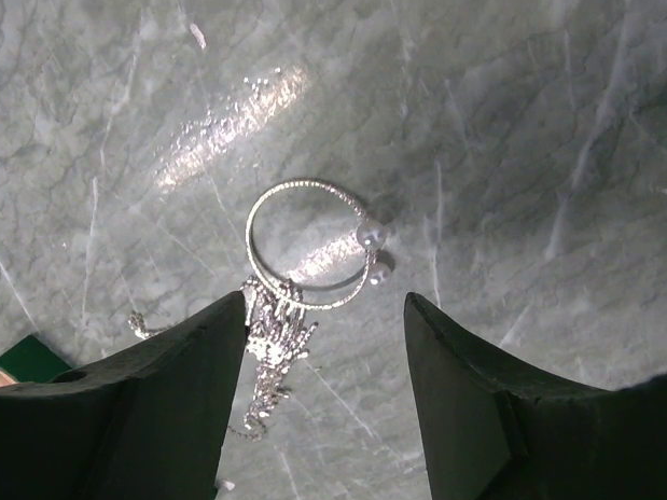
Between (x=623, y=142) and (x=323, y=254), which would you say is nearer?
(x=623, y=142)

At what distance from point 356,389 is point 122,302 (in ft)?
0.43

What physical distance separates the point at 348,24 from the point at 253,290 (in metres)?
0.12

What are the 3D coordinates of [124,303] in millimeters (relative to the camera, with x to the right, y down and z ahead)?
(-110, 28, 223)

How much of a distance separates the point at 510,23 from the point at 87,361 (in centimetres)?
27.2

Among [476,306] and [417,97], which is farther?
[476,306]

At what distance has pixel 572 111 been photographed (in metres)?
0.14

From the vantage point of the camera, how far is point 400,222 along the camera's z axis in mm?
170

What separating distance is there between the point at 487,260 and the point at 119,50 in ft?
0.55

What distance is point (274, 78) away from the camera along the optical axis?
0.510 feet

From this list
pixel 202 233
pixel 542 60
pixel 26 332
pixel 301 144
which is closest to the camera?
pixel 542 60

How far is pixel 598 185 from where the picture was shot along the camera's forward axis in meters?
0.15

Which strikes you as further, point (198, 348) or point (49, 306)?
point (49, 306)

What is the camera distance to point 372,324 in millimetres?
195

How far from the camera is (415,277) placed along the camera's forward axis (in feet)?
0.59

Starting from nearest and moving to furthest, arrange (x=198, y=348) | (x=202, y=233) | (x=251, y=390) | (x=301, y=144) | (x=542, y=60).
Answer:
(x=198, y=348) → (x=542, y=60) → (x=301, y=144) → (x=202, y=233) → (x=251, y=390)

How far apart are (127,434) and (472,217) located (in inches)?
5.32

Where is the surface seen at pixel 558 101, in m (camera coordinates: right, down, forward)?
(0.075, -0.049, 0.139)

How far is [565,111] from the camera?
140 mm

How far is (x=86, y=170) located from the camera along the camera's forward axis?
0.19 m

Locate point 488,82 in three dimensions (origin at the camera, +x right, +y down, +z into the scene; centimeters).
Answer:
(5.2, -5.6, 14.1)

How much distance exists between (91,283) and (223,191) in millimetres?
100

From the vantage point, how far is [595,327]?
6.76 inches
